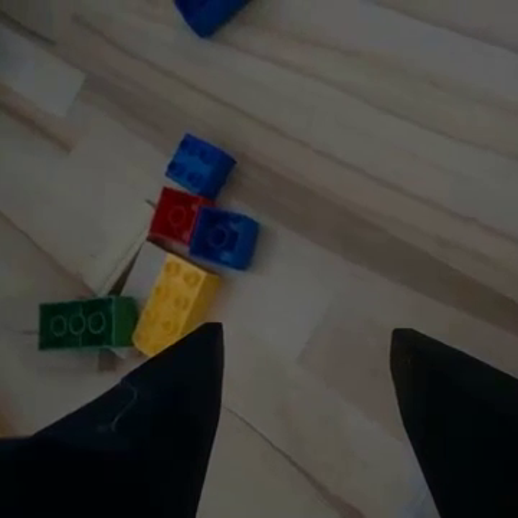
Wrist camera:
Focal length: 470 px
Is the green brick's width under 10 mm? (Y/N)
N.
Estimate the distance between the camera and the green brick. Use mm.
About 294 mm.
